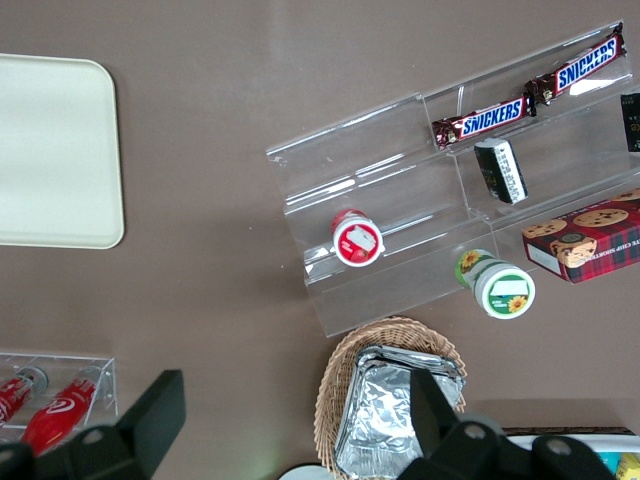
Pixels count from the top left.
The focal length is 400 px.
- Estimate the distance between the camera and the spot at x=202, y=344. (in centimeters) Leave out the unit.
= 63.5
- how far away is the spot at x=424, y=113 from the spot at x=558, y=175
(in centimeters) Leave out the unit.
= 21.7
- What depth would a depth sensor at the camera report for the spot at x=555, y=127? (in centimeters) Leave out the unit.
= 56.0
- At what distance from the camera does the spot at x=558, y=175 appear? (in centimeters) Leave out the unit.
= 57.6
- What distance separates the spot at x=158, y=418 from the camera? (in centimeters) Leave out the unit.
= 11.9
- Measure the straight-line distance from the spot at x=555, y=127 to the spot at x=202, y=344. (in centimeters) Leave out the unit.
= 61.7
